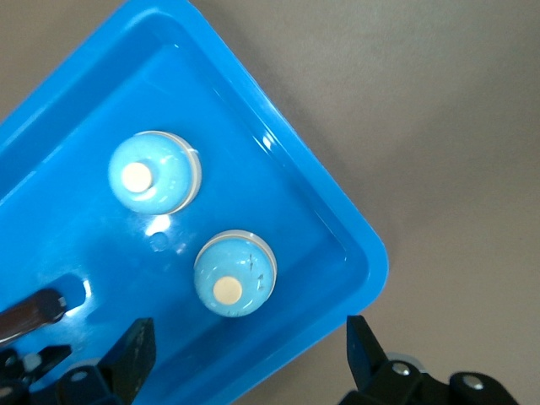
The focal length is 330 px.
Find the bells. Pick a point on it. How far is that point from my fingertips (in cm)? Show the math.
Where the fingertips would meet: pixel (250, 322), depth ~ 16.4 cm
Bells: pixel (235, 273), depth ~ 22.6 cm
Forward = object depth - fingertip depth = 22.6 - 16.4 = 6.2 cm
Right of the fingertips ~ -1.4 cm
Down from the fingertips ~ -1.1 cm
Straight-line distance = sqrt(forward**2 + right**2 + down**2) = sqrt(6.2**2 + (-1.4)**2 + (-1.1)**2) = 6.5 cm
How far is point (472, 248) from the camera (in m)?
0.256
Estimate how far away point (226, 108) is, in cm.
24.6
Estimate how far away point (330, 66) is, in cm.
24.1
